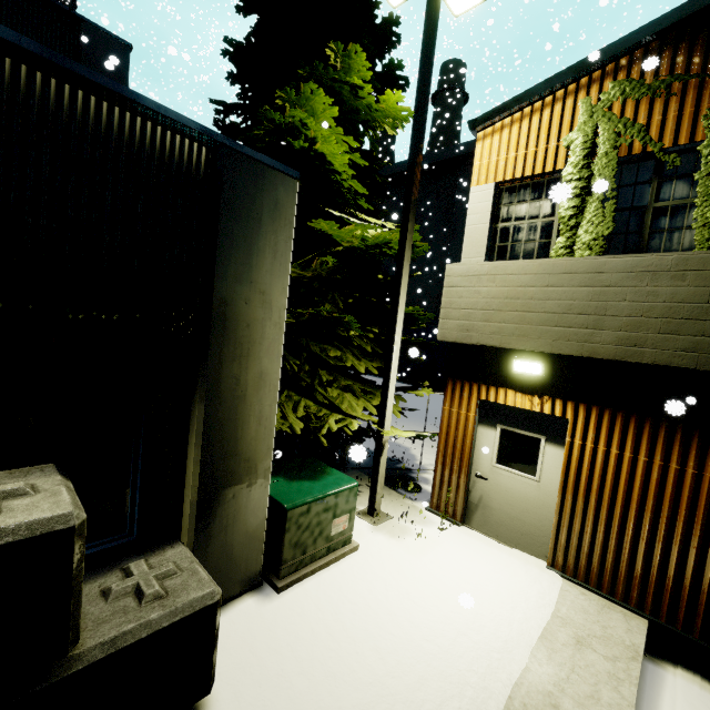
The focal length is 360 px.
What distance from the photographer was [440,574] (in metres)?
5.20

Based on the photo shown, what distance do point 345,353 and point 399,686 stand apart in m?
5.23

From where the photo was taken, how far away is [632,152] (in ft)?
17.0

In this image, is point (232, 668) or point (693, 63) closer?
point (232, 668)

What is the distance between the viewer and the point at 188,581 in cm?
306

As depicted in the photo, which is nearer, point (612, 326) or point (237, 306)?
point (237, 306)

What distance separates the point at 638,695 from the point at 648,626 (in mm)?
1148

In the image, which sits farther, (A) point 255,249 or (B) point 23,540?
(A) point 255,249

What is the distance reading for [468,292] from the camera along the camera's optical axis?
261 inches

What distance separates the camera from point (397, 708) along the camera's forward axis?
321 centimetres

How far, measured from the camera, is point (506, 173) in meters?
6.41

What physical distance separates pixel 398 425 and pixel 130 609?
11251mm

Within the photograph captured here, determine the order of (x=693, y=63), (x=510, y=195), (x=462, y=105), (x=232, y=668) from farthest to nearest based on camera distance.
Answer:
(x=462, y=105) > (x=510, y=195) > (x=693, y=63) > (x=232, y=668)

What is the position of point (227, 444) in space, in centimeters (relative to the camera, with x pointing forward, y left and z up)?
(397, 142, -100)

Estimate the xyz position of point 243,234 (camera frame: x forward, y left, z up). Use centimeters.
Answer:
(378, 119, 128)

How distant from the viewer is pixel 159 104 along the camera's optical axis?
304 centimetres

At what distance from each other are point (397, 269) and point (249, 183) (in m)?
3.14

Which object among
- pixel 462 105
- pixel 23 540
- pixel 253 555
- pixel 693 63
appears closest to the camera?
pixel 23 540

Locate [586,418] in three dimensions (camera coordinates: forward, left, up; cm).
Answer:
(549, -358, -99)

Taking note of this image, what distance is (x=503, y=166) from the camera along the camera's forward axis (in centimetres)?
645

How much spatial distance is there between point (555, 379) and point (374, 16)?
8578 millimetres

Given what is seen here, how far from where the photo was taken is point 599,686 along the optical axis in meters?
3.84

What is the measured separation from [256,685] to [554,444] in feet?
17.1
